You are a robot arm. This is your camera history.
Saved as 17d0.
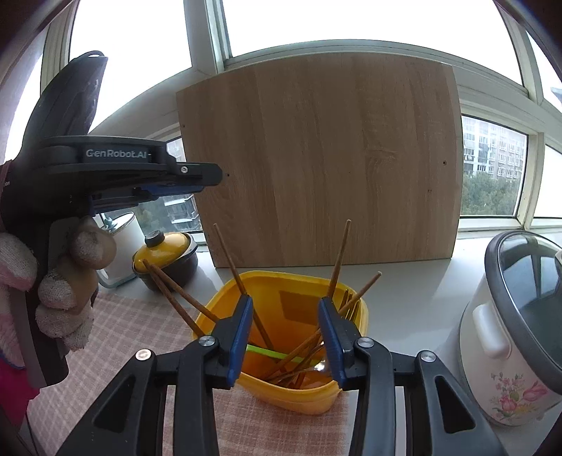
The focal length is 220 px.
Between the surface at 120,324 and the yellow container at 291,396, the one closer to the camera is the yellow container at 291,396.
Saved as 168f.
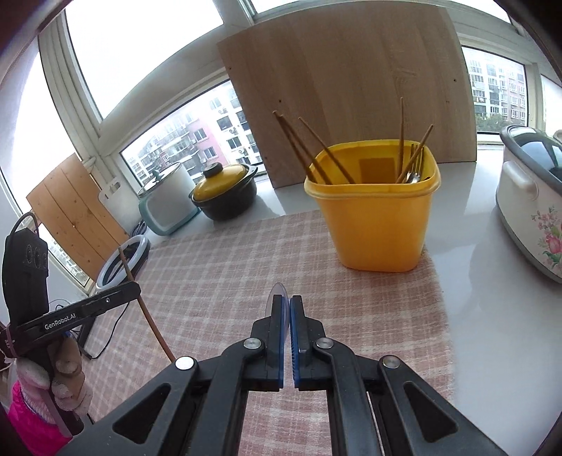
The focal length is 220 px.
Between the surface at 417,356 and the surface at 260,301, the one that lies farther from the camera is the surface at 260,301.
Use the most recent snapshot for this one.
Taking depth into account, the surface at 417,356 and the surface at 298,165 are 45.0 centimeters apart.
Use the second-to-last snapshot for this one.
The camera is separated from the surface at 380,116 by 29.0 centimeters.
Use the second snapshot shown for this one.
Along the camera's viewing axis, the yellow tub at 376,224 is 20.4 centimeters out.
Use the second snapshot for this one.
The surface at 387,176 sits 26.1 centimeters from the camera.
